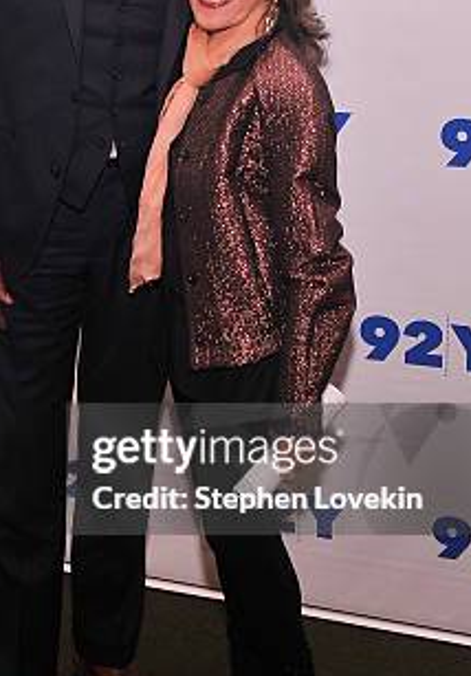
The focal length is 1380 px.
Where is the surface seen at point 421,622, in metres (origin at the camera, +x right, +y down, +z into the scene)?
(0.39, 0.60, 3.00)

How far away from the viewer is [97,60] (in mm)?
2136

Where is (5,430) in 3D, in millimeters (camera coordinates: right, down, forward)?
(-394, 159, 2369)

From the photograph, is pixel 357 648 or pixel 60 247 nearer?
pixel 60 247

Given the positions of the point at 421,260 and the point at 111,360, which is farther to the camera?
the point at 421,260

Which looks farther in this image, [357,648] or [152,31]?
[357,648]

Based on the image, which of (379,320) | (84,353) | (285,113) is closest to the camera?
(285,113)

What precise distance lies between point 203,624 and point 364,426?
0.55 m

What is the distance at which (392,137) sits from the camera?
107 inches

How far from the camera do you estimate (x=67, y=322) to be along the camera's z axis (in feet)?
7.63

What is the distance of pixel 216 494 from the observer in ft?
7.46

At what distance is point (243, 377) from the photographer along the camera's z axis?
2.13 m

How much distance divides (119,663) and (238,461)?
0.61m

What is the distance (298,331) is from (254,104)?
1.12 ft

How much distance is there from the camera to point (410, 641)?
2968 mm

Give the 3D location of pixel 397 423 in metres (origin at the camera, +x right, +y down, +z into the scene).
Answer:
(0.33, 0.17, 2.89)

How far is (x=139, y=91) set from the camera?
7.08ft

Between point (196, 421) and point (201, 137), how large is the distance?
17.8 inches

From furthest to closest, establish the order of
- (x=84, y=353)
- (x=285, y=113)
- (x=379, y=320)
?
1. (x=379, y=320)
2. (x=84, y=353)
3. (x=285, y=113)

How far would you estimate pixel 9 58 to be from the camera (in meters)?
2.16

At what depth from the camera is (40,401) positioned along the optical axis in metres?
2.36

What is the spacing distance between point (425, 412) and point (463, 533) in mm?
276

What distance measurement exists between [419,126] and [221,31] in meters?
0.75
